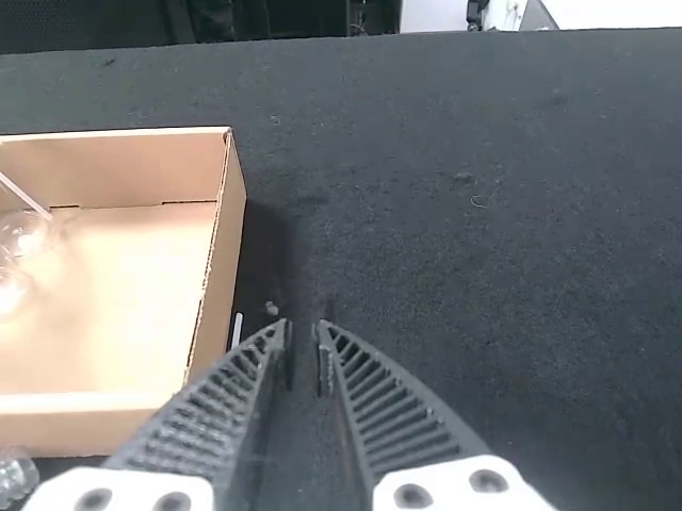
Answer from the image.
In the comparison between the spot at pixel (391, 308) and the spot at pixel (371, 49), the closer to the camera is the spot at pixel (391, 308).
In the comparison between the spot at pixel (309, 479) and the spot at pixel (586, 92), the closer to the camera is the spot at pixel (309, 479).
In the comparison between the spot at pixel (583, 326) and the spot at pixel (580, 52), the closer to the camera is the spot at pixel (583, 326).
